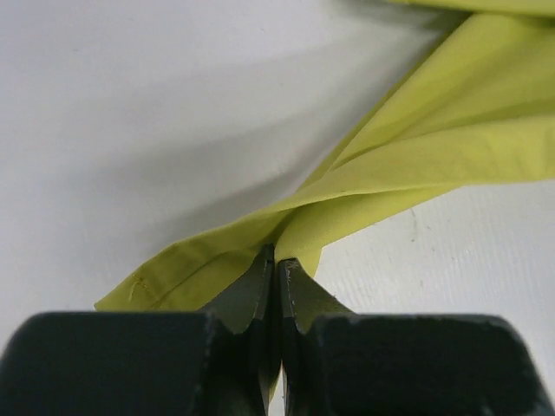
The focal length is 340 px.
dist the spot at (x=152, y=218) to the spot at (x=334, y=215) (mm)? 120mm.
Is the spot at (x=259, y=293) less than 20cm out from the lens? Yes.
